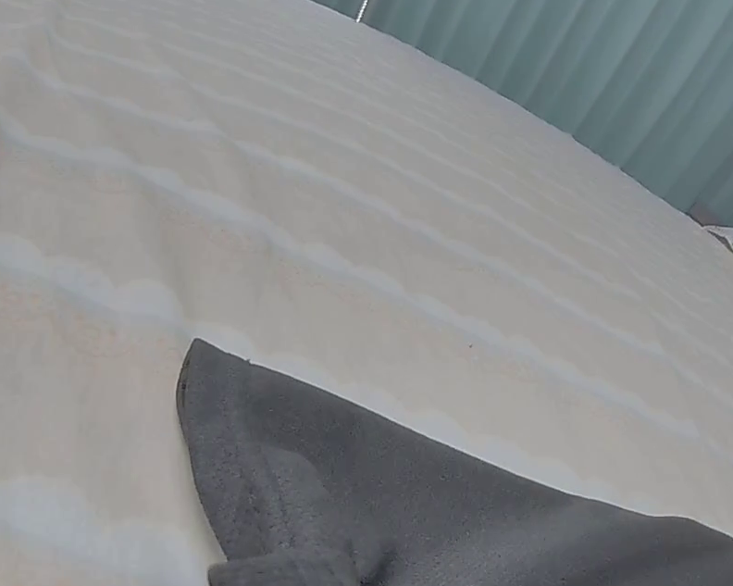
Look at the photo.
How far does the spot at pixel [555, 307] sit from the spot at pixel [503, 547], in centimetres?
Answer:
roughly 20 centimetres
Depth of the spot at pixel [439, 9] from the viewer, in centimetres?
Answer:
roughly 139 centimetres
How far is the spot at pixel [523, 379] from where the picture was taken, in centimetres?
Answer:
roughly 23 centimetres
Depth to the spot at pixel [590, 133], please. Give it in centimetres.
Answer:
roughly 154 centimetres
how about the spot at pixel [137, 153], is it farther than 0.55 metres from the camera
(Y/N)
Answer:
N
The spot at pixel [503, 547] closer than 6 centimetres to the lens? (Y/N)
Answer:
N
